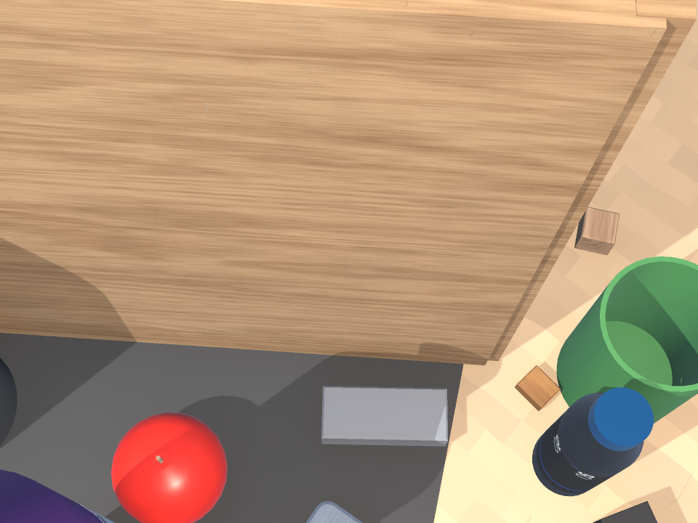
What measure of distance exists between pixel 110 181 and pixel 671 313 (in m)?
0.359

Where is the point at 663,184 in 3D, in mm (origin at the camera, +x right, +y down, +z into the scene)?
(219, -54, 695)

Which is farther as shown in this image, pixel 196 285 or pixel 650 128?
pixel 650 128

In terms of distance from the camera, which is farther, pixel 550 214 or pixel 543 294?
pixel 543 294

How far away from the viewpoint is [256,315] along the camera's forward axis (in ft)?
1.900

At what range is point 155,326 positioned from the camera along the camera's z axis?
0.614m

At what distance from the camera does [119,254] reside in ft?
1.636

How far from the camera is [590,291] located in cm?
66.6

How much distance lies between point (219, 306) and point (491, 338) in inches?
6.34

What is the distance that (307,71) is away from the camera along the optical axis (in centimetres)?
32.6

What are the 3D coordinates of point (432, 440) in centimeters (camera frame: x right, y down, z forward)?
(5.1, 10.9, 60.9)

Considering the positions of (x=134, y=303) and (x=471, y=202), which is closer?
(x=471, y=202)

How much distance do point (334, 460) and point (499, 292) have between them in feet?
0.582

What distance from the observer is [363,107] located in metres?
0.345

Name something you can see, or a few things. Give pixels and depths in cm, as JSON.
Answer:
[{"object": "bottle", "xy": [592, 441], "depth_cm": 51.7}, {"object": "block", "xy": [384, 416], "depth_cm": 61.3}]

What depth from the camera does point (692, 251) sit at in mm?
677

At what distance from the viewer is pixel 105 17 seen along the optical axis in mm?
305

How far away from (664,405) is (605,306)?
2.71 inches
